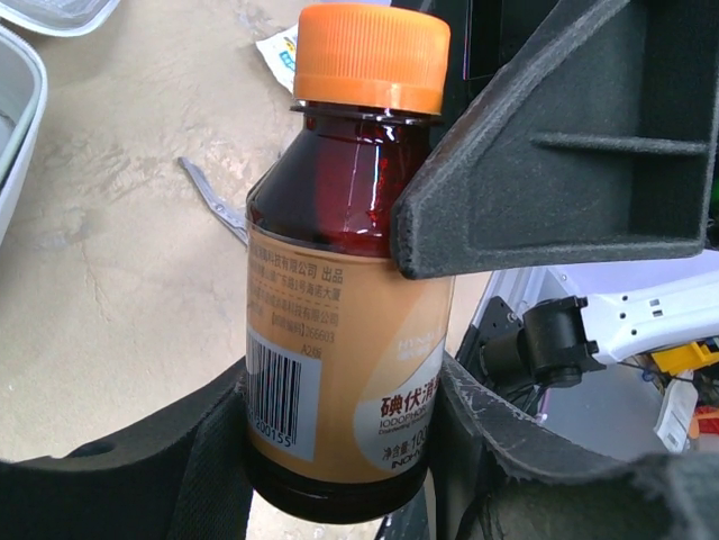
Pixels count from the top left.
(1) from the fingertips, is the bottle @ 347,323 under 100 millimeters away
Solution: yes
